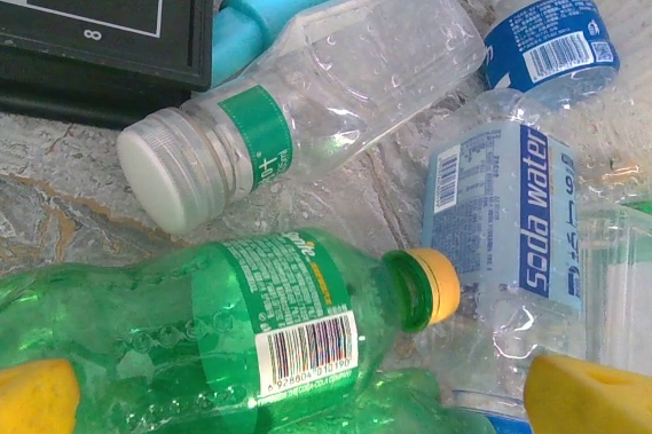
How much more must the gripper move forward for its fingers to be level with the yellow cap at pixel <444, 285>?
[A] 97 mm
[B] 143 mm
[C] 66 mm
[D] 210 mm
[C] 66 mm
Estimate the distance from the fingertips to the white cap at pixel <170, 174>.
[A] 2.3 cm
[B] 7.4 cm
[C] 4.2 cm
[B] 7.4 cm
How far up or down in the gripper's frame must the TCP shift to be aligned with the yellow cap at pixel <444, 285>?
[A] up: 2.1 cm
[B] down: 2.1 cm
[B] down: 2.1 cm
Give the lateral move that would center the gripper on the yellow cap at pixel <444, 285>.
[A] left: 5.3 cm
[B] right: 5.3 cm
[B] right: 5.3 cm
